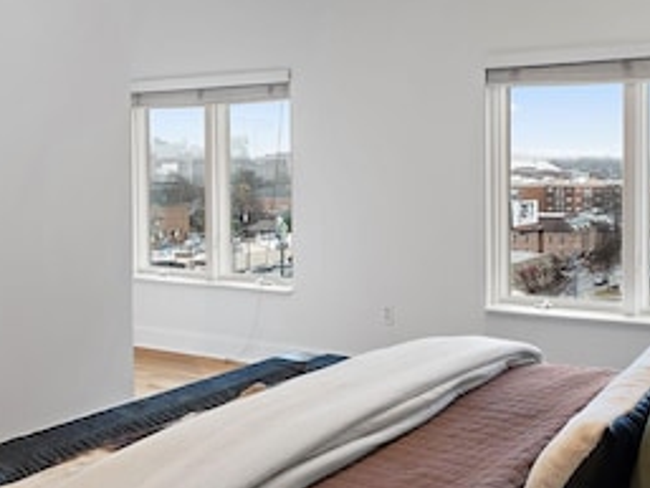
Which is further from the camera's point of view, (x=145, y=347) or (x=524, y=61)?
(x=145, y=347)

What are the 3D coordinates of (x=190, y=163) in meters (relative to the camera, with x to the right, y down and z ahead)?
(-0.92, -0.59, 5.84)

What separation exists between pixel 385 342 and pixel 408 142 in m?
1.17

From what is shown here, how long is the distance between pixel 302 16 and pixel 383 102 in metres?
0.80

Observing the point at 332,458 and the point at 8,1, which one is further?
the point at 8,1

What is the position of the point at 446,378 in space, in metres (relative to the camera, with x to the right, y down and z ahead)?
(0.33, 0.35, 2.17)

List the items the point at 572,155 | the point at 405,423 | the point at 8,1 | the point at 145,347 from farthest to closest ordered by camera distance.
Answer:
1. the point at 145,347
2. the point at 572,155
3. the point at 8,1
4. the point at 405,423

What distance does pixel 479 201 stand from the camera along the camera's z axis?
4.29 meters

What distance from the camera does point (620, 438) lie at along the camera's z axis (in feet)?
4.53

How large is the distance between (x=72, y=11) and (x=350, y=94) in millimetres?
1646

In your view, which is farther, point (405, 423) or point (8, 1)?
point (8, 1)

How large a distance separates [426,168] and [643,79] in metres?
1.30

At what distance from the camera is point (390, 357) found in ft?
7.72

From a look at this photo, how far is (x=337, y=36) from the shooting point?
4742 mm

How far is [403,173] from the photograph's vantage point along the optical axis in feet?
15.0

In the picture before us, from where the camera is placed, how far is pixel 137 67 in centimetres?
582

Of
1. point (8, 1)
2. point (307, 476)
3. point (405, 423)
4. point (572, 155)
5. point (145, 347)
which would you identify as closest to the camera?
point (307, 476)

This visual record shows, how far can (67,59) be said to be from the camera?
3.74 m

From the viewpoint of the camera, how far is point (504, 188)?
4.34 meters

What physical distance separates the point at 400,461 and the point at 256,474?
36cm

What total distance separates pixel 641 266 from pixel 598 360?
0.52 meters

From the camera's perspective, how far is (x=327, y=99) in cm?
484

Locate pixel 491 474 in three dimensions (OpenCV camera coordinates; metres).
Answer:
(0.35, 0.47, 1.68)
